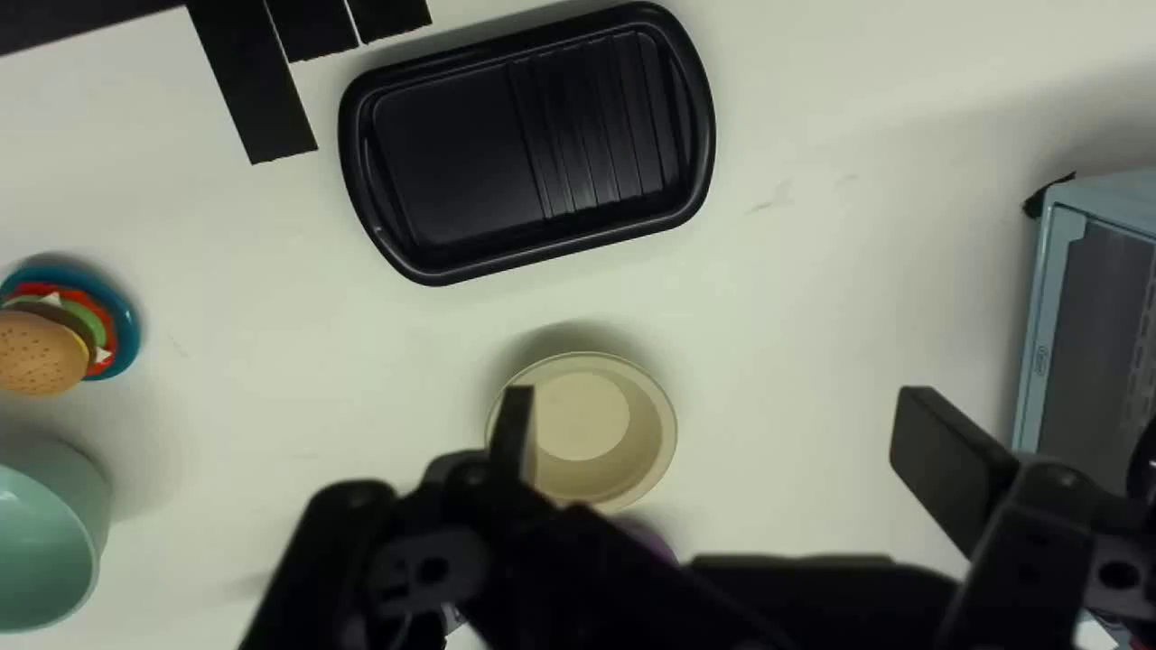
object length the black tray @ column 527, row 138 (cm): 26.1
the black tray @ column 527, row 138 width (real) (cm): 15.4
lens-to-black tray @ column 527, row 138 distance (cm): 47.8
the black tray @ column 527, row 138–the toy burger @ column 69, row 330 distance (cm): 35.1
